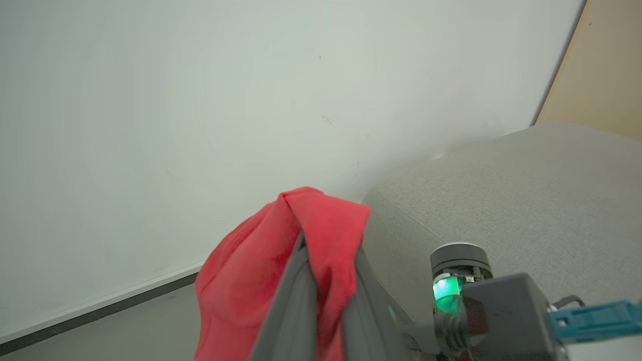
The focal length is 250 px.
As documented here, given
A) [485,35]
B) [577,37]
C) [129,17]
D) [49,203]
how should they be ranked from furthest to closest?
[577,37] → [485,35] → [49,203] → [129,17]

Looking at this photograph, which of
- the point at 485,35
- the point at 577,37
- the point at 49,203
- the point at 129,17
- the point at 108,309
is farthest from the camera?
the point at 577,37

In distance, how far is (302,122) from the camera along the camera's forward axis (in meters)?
0.687

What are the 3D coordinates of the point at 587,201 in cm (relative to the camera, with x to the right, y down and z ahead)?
(55.5, 2.1, 48.3)

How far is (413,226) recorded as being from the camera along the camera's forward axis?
0.522 m

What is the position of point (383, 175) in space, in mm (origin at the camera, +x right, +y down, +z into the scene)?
(248, -63, 969)

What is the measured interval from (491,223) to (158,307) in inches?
34.59

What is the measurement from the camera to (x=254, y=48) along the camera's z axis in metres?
0.542

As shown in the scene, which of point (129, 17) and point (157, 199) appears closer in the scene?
point (129, 17)

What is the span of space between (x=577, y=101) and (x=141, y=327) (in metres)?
2.039

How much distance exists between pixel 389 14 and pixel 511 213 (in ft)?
1.936

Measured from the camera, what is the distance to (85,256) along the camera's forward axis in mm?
566

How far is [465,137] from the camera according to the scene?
1143 millimetres

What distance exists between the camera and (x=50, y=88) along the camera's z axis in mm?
407

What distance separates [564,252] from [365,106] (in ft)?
1.941

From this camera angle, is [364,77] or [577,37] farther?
[577,37]

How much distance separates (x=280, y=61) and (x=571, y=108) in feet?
5.017

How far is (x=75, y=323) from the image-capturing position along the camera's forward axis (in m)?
0.626

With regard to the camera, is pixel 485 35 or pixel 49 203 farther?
pixel 485 35

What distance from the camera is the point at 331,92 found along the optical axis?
687 mm

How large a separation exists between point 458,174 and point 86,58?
807 millimetres

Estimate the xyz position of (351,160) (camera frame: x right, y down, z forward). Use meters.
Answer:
(0.108, -0.109, 0.851)

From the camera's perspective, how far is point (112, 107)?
466 millimetres
